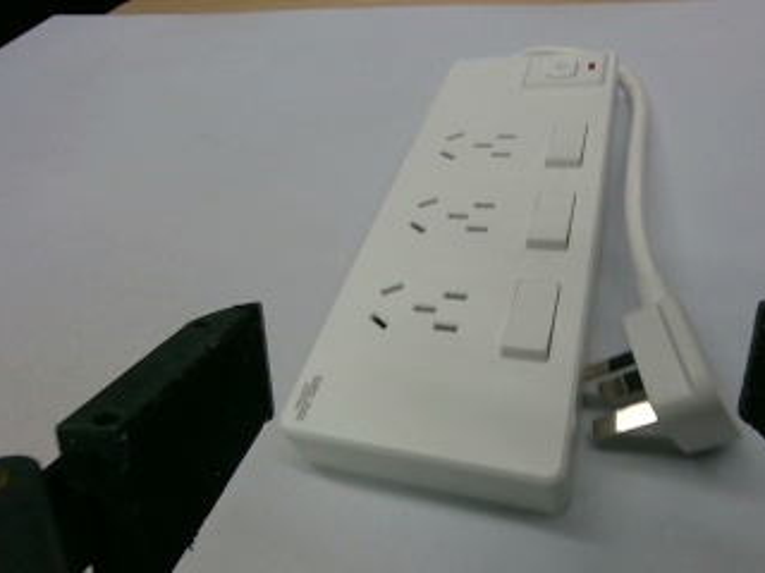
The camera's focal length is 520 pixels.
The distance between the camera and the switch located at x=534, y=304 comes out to 6 in.
